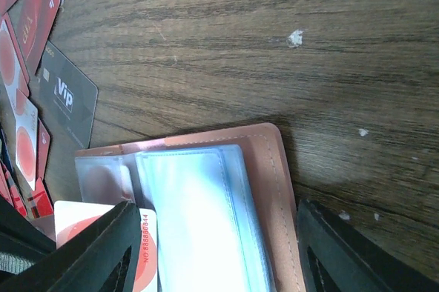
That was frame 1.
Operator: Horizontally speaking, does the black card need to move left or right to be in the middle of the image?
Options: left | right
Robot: right
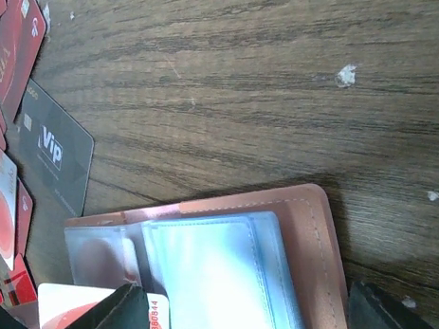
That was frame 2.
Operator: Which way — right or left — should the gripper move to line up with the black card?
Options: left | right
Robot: left
